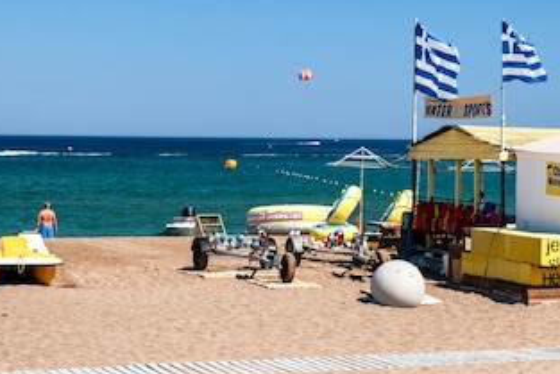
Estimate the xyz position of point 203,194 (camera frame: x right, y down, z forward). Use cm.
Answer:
(-460, 42, 6540)

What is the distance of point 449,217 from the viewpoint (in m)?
19.9

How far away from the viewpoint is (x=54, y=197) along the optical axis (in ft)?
199

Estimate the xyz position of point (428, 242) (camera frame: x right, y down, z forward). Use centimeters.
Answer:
(285, 107, 2047)

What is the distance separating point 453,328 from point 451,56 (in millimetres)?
8870

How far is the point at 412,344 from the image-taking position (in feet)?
41.3

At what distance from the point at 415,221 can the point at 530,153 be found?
3.66 m

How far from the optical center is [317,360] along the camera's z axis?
11505 mm

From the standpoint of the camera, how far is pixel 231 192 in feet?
227

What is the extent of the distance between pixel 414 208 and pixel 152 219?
1090 inches

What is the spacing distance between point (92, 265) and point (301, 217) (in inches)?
481

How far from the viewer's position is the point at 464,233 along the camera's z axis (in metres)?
18.6

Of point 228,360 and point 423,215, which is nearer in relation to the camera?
point 228,360

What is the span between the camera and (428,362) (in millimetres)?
11283

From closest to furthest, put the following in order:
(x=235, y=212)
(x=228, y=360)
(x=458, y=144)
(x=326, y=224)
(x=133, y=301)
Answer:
(x=228, y=360) → (x=133, y=301) → (x=458, y=144) → (x=326, y=224) → (x=235, y=212)

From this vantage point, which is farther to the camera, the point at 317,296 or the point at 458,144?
the point at 458,144

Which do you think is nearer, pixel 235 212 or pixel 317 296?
pixel 317 296

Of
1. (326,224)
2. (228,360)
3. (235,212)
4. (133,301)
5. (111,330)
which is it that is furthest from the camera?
(235,212)

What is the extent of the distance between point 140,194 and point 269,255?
1816 inches

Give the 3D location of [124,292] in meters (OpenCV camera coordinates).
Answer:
(-2.47, 1.68, 17.55)

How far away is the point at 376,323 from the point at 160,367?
3.98m

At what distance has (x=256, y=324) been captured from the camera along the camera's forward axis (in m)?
14.1

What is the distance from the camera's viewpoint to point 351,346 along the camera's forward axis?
1249 cm
